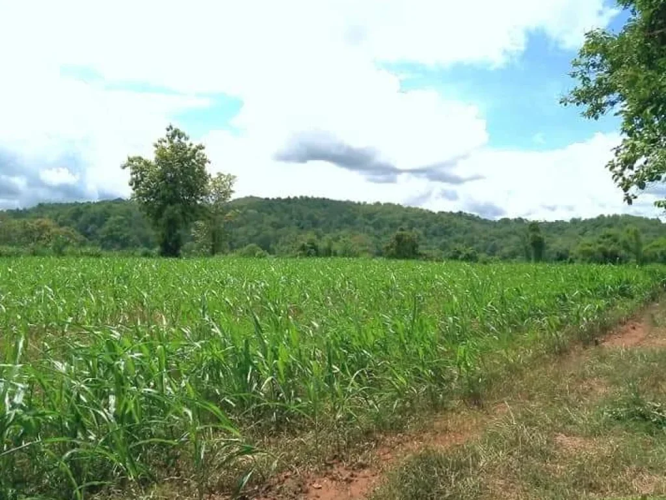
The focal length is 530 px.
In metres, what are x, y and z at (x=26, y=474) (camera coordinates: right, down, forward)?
(-1.85, 1.36, 3.19)

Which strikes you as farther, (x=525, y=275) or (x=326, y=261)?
(x=326, y=261)

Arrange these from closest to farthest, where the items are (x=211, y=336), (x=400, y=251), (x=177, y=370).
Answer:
(x=177, y=370) → (x=211, y=336) → (x=400, y=251)

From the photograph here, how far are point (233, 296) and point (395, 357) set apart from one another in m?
4.77

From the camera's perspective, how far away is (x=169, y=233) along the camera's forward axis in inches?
1752

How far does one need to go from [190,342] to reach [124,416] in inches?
47.4

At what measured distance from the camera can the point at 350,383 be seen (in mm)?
4852

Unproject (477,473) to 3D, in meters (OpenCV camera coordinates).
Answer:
(0.96, 1.50, 3.53)

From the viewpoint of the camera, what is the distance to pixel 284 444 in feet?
13.2

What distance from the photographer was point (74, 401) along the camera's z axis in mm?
3365

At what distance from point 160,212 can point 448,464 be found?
44.1m

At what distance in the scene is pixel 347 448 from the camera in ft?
13.5

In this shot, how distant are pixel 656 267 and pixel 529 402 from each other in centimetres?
1662

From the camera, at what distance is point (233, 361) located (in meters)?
4.60

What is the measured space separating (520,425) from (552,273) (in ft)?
41.7

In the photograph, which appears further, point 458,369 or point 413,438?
point 458,369

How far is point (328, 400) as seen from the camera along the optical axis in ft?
15.0

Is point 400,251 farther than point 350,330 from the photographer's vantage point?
Yes

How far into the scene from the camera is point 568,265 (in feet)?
71.9

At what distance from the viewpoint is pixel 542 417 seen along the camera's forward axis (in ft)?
14.9

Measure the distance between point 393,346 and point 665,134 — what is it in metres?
9.54

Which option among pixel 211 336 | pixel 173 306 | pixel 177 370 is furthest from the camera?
pixel 173 306

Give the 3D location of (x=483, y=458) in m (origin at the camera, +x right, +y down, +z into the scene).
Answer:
(1.07, 1.48, 3.74)
